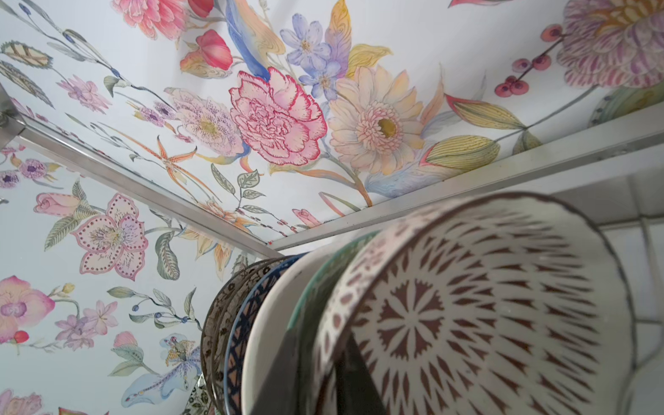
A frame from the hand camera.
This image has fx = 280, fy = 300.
depth from camera for the point at (308, 31)
(Unit: mm) A rough figure will do. Spell it out.
Answer:
Two hundred thirty-one millimetres
how far apart the point at (453, 81) and the point at (150, 174)
(Unit: mm) A rough figure will do. Spell it out.
Answer:
Six hundred twenty-three millimetres
How far away from the viewer does the point at (150, 174) sit, in mm? A rough figure will do. Spell it out.
Answer:
Five hundred ninety-nine millimetres
I want to know how far the point at (147, 149) is from the camera. (Unit: mm) A rough figure will do. Spell it out.
Answer:
Five hundred two millimetres
How far is the point at (208, 336) from where the picture was taken, in mm? A rough figure will do. Spell it out.
Answer:
Two hundred five millimetres
